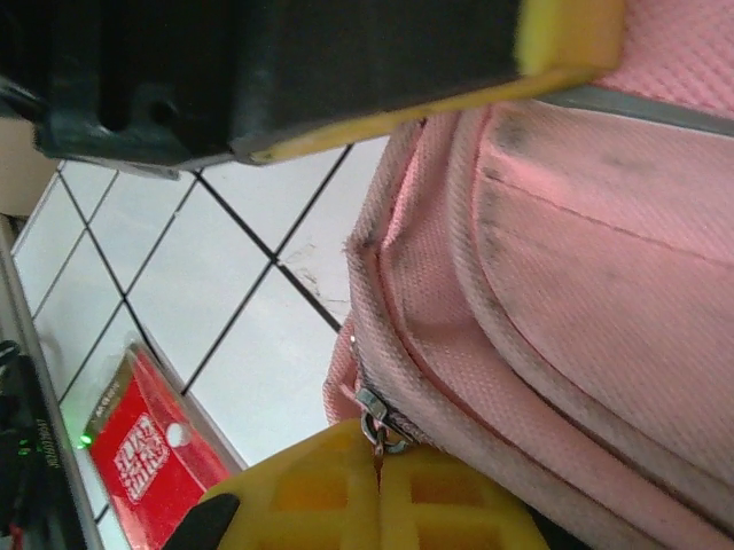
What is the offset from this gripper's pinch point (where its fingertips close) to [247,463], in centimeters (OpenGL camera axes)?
(-5.9, -5.4, -12.3)

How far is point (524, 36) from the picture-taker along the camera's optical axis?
57mm

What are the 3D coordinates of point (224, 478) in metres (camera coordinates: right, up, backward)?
(-0.068, -0.095, -0.216)

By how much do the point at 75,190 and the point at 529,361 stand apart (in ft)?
1.432

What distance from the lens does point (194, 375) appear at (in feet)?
0.827

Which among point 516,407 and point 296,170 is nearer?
point 516,407

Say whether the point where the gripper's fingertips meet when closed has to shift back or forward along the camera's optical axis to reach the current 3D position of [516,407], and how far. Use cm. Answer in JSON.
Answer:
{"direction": "back", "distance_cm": 2.4}

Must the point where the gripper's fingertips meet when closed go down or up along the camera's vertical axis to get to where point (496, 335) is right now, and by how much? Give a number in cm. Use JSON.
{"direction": "up", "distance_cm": 2.5}

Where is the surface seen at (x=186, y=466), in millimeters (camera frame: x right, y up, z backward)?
(-92, -95, -229)

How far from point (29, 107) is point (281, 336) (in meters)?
0.167

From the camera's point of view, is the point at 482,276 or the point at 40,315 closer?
the point at 482,276

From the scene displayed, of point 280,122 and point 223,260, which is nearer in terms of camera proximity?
point 280,122

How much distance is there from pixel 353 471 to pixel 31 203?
0.566 metres

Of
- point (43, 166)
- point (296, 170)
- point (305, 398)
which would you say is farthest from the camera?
point (43, 166)

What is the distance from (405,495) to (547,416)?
25 mm

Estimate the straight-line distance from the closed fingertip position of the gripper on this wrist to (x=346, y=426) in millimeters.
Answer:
11

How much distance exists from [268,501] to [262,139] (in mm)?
51

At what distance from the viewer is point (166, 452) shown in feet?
0.788

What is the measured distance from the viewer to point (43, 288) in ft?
1.263

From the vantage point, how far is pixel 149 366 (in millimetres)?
265

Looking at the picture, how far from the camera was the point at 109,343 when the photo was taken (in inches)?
12.13

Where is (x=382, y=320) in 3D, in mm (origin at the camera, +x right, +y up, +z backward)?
(3, -7, -82)

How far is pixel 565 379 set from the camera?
7.2 cm

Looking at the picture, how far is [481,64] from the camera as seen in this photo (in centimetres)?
5.8

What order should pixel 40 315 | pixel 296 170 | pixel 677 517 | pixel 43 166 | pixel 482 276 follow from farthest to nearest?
pixel 43 166 > pixel 40 315 > pixel 296 170 > pixel 482 276 > pixel 677 517

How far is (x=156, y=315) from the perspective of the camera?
0.934 feet

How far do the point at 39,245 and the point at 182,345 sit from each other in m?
0.251
